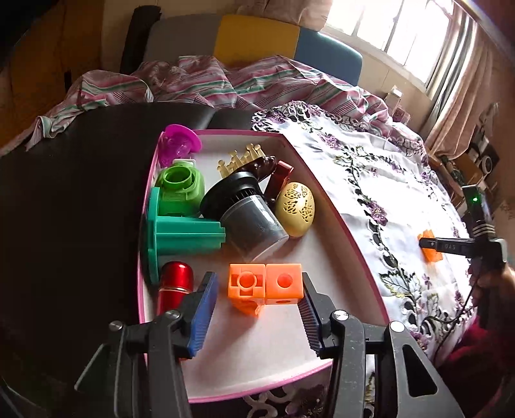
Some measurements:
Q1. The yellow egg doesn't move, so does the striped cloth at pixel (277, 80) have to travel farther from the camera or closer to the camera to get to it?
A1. Closer

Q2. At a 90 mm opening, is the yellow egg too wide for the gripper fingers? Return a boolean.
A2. False

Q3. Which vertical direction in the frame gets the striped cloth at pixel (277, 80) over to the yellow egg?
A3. Down

